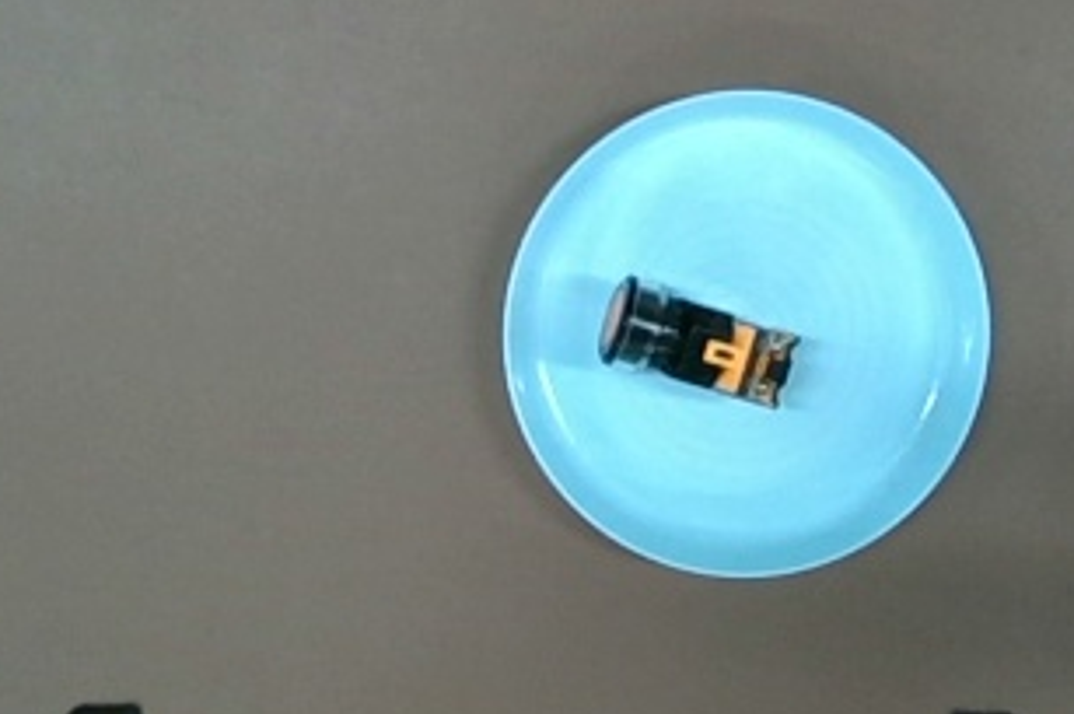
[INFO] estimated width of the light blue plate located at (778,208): 19 cm
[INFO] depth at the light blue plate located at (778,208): 53 cm
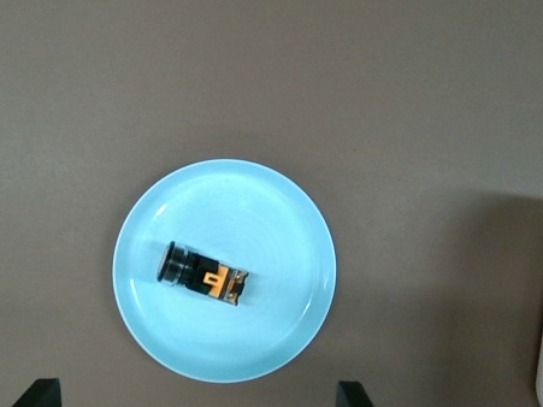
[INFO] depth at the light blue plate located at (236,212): 40 cm
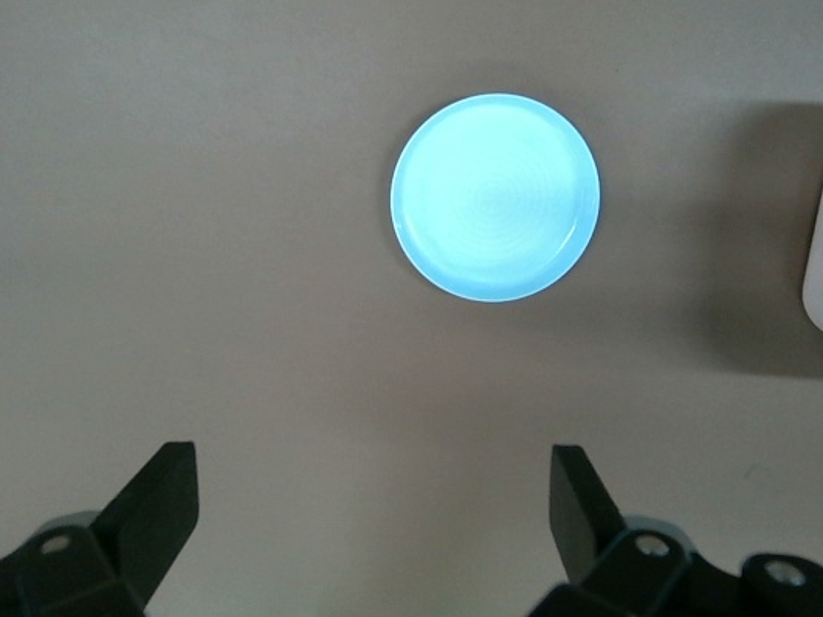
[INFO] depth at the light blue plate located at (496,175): 54 cm
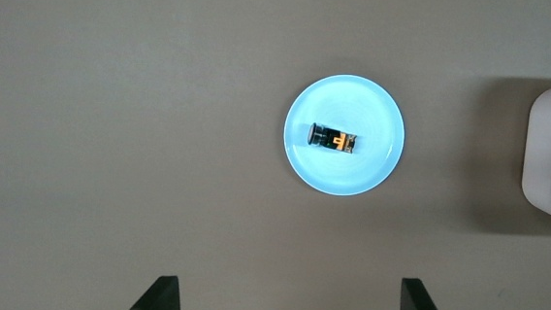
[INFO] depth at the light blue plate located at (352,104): 59 cm
